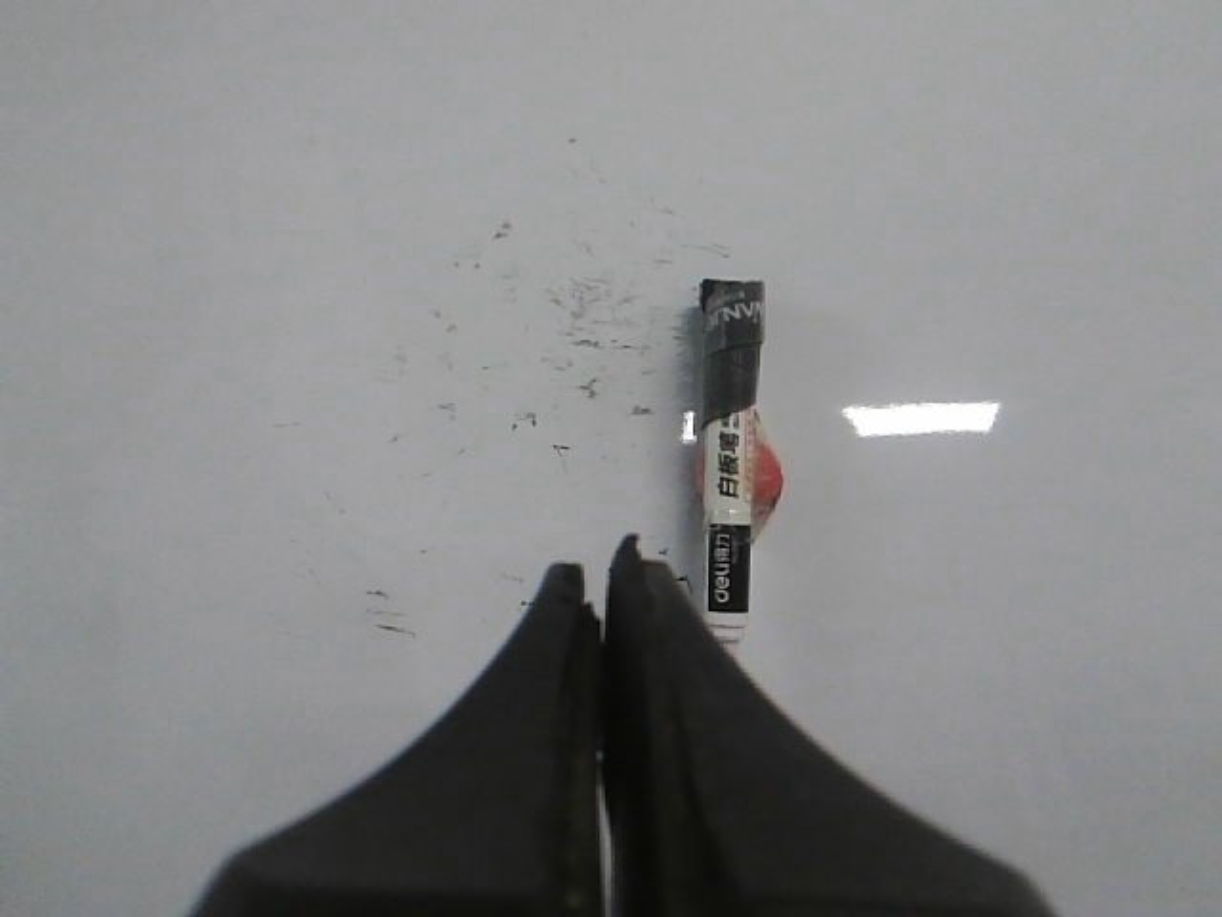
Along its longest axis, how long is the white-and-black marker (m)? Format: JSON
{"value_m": 0.117}
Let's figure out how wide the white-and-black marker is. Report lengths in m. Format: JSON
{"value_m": 0.016}
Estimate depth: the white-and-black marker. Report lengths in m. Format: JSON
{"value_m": 0.303}
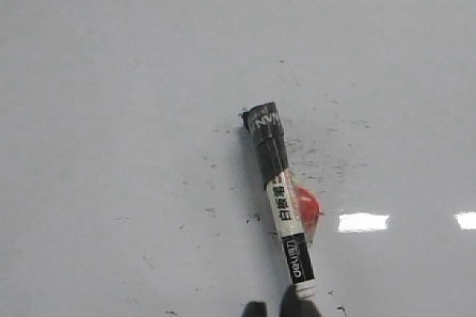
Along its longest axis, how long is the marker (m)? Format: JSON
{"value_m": 0.115}
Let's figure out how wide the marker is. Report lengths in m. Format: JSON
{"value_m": 0.016}
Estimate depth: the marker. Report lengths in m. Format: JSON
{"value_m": 0.305}
